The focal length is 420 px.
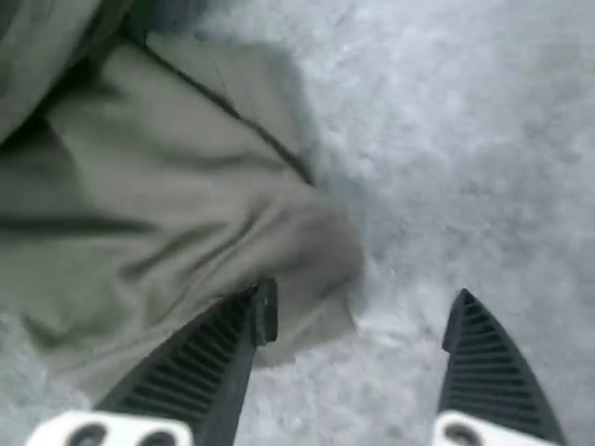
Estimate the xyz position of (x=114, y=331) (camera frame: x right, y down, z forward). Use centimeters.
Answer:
(-6.7, 3.8, 14.7)

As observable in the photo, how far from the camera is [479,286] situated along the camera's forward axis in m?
0.173

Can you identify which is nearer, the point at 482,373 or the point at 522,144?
the point at 482,373

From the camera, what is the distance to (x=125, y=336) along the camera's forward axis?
0.147 metres

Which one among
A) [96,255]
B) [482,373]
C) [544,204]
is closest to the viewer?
[482,373]

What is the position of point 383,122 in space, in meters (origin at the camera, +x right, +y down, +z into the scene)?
(0.029, -0.039, 0.161)

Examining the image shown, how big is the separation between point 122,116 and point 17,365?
11.3cm

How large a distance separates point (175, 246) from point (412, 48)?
113 millimetres

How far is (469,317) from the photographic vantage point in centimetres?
11.1

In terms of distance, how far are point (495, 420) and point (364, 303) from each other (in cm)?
9.4

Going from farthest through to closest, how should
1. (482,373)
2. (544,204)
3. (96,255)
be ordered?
(544,204)
(96,255)
(482,373)

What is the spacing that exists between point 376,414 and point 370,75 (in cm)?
14.0

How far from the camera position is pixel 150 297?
0.482 ft

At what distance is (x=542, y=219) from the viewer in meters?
0.169

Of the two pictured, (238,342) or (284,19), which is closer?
(238,342)

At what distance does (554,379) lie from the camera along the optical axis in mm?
182

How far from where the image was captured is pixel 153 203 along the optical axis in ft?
0.474

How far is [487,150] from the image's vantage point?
164 millimetres

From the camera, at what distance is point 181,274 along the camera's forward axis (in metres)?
0.148

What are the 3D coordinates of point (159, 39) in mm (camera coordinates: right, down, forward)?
(-49, -62, 141)

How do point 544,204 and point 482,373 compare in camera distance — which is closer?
point 482,373
